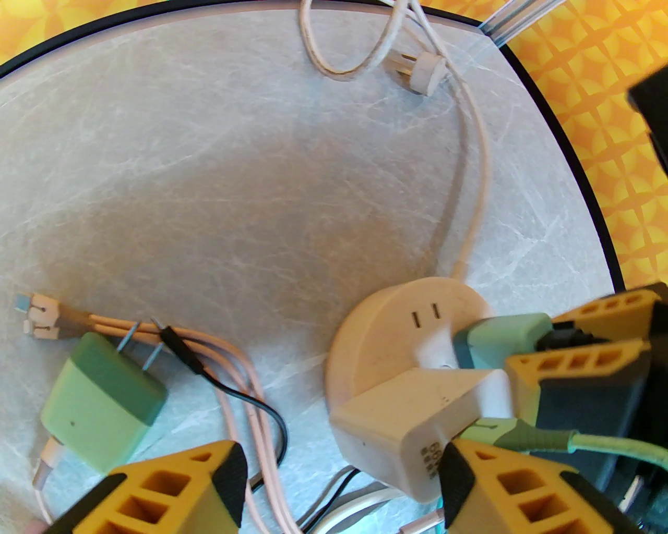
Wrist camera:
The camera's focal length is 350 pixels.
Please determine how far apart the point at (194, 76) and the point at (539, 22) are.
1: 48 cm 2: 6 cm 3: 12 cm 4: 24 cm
1

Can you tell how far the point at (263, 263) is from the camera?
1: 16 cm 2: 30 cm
1

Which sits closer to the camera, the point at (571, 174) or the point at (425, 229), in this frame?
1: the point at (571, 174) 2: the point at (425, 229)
2

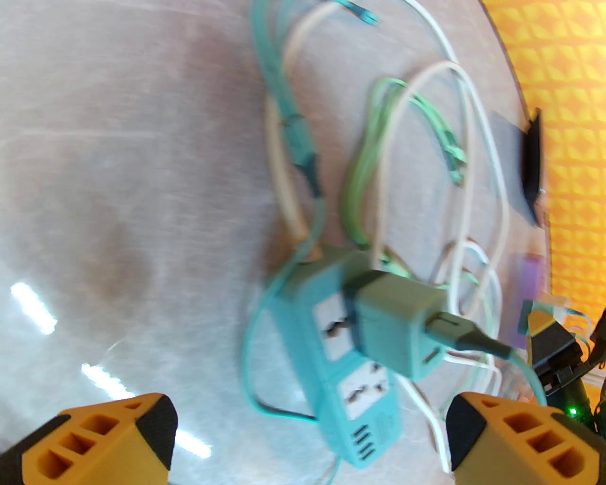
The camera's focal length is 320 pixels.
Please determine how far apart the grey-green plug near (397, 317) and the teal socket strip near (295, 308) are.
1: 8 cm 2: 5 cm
2

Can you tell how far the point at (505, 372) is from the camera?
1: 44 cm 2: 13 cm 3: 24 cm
1

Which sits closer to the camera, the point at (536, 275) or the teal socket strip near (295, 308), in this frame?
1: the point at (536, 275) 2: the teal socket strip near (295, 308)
2

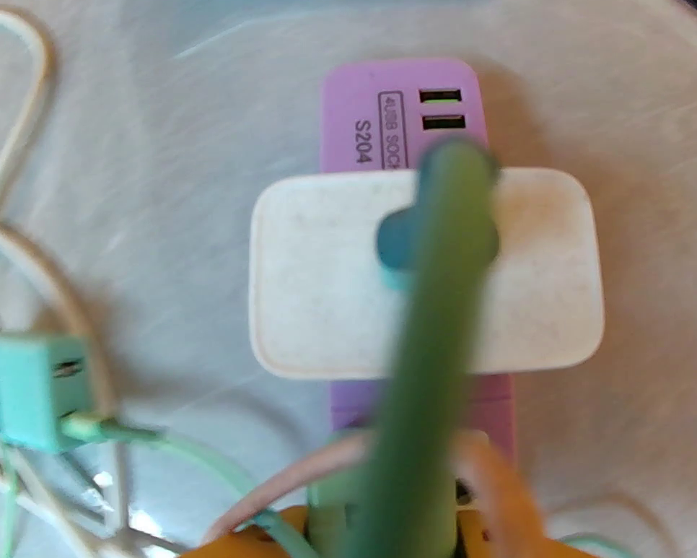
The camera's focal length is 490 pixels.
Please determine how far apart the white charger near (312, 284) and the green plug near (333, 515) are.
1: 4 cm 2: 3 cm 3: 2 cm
1

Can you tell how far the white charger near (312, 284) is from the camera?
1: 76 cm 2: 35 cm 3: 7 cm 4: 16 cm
3

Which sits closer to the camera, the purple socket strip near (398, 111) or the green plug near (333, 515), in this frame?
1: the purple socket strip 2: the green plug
2

